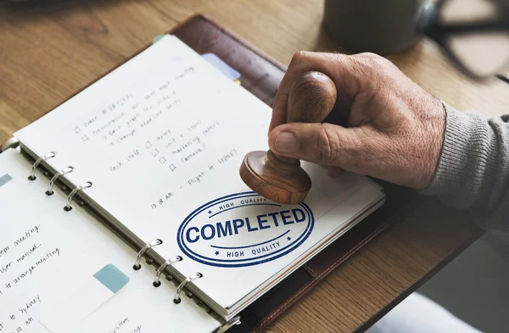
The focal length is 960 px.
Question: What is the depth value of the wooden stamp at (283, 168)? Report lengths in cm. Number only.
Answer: 67.7

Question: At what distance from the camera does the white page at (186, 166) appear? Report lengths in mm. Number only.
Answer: 699

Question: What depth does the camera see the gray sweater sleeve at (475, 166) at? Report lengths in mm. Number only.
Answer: 680

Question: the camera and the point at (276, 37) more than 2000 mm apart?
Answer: No.

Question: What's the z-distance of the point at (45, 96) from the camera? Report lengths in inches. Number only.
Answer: 30.6

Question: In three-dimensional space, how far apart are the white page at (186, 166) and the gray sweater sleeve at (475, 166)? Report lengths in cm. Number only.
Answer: 20.6

